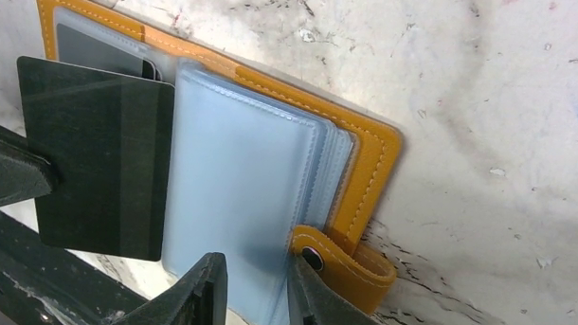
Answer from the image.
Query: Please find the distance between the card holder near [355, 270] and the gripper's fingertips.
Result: 3.6 centimeters in a straight line.
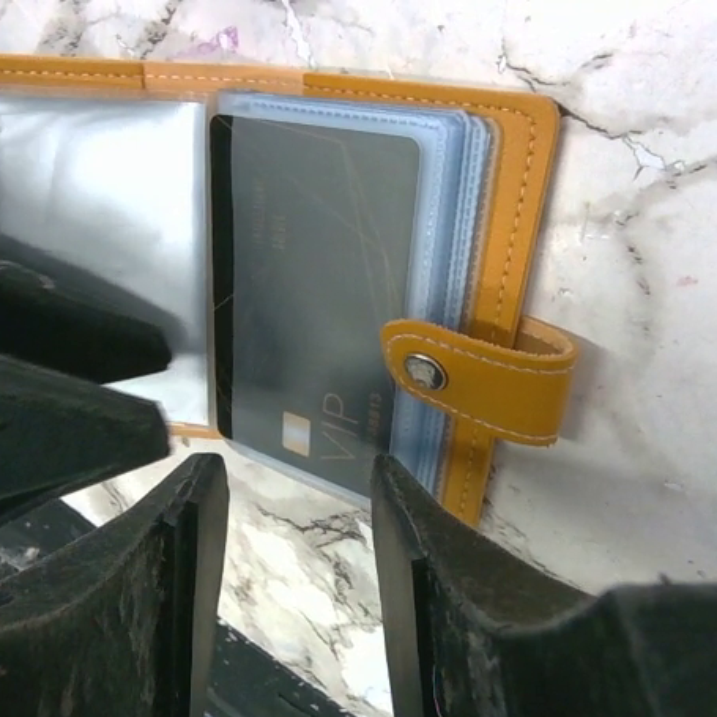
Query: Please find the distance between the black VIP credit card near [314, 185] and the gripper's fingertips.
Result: 6.1 centimeters in a straight line.
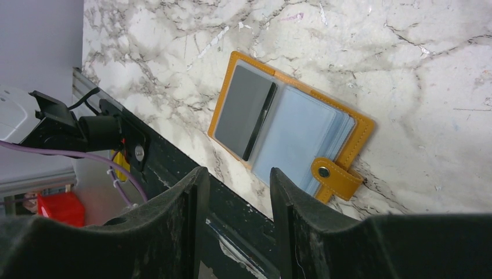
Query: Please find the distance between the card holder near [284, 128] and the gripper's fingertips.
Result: 8.9 centimeters in a straight line.
